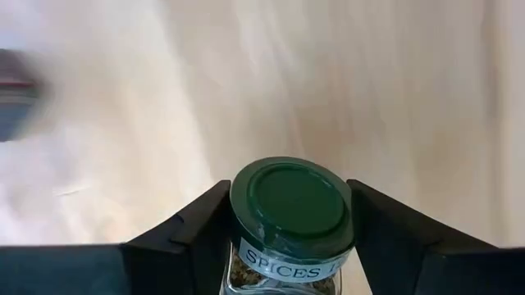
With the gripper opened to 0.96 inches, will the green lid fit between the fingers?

No.

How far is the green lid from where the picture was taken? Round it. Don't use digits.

Three inches.

